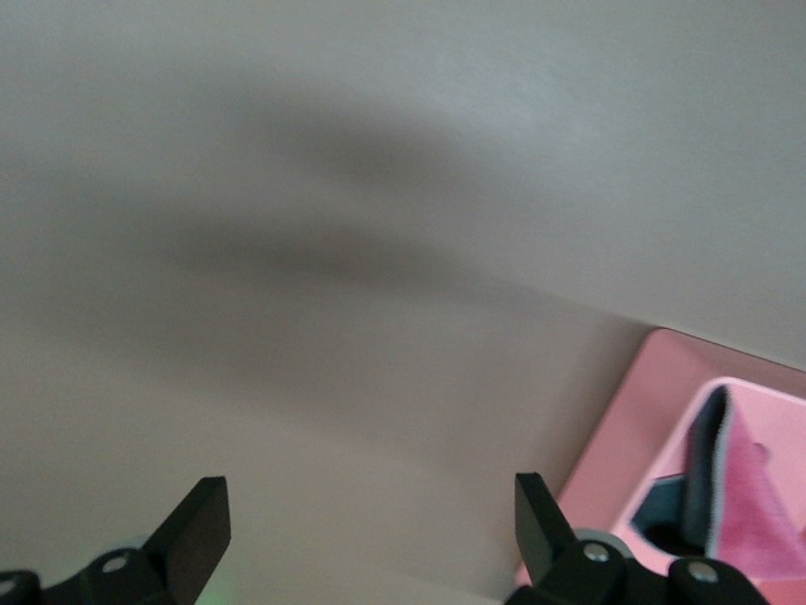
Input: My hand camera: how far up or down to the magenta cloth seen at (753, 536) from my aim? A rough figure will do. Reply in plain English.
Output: Moving 147 mm down aligns it.
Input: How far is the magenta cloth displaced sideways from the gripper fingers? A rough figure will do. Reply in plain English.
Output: Should be 286 mm right.
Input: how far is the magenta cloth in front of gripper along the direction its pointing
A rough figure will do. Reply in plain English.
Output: Around 198 mm forward.
